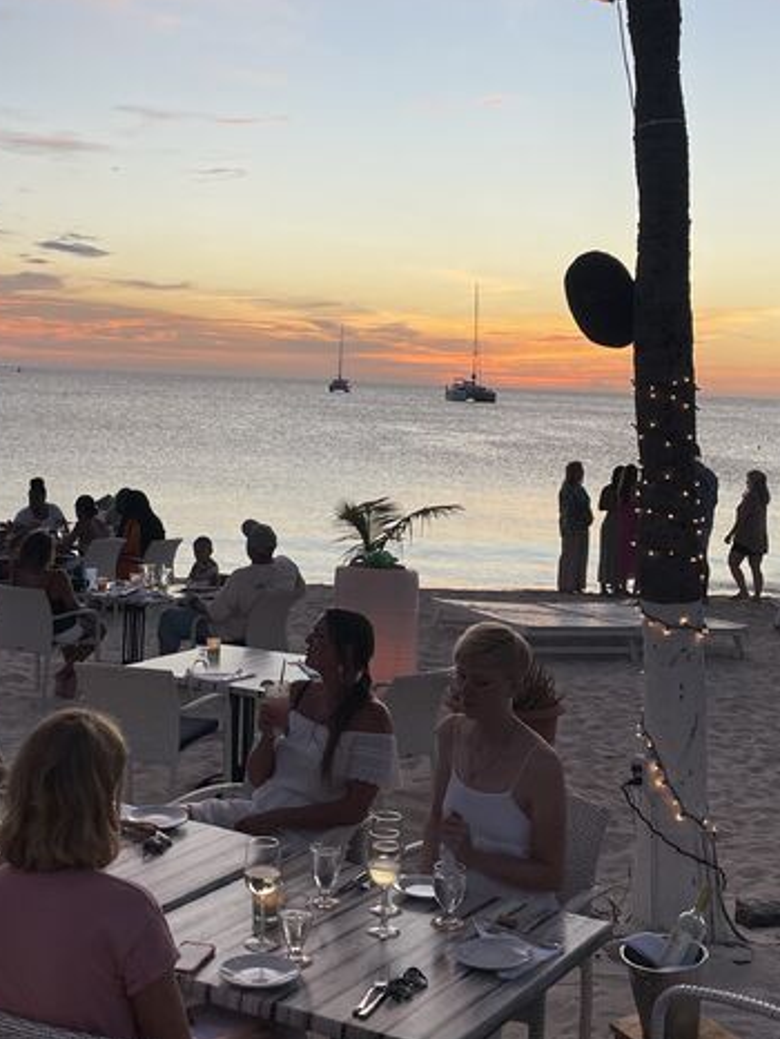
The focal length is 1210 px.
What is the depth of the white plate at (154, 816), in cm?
394.2
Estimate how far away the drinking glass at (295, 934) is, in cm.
290.8
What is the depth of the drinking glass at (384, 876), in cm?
316.0
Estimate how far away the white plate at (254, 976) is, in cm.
277.7
